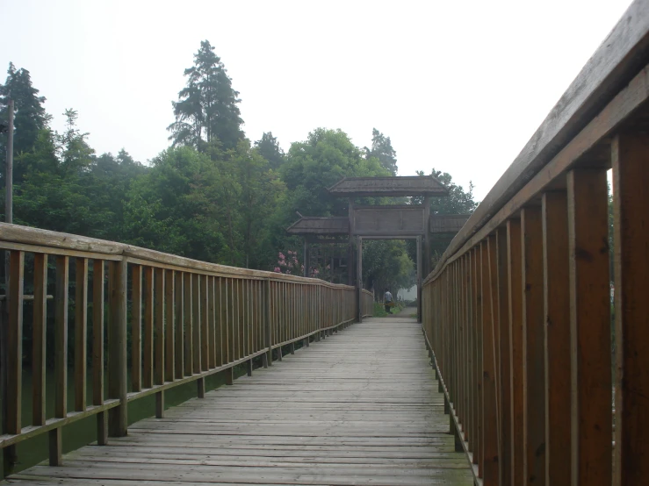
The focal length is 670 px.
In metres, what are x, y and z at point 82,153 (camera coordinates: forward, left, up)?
(33.72, 12.27, 4.51)

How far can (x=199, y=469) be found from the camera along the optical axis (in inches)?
122

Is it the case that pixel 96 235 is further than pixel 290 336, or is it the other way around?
pixel 96 235

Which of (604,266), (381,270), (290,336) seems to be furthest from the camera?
(381,270)

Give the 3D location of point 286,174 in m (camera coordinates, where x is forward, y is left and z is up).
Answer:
(42.03, 2.38, 4.35)

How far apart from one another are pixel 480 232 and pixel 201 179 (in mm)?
32425

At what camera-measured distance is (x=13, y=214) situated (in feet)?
91.2

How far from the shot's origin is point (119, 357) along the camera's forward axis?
363 centimetres

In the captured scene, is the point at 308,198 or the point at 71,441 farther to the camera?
the point at 308,198

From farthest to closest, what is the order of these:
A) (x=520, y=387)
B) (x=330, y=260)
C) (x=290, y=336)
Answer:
(x=330, y=260) > (x=290, y=336) > (x=520, y=387)

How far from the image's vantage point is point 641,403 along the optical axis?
0.89m

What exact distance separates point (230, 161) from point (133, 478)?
2926 cm

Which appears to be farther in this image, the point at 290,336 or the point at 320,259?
the point at 320,259

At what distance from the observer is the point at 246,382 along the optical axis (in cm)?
646

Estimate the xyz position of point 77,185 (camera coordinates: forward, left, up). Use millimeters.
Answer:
(31234, 11575, 2698)

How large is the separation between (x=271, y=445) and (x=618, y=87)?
312 centimetres

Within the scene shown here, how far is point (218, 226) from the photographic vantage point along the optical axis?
32.6m

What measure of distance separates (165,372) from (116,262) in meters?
1.16

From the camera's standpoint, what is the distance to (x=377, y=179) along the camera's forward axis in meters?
20.7

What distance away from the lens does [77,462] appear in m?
3.15

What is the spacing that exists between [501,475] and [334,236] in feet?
67.2

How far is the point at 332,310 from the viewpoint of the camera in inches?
551

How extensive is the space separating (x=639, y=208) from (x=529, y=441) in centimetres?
81
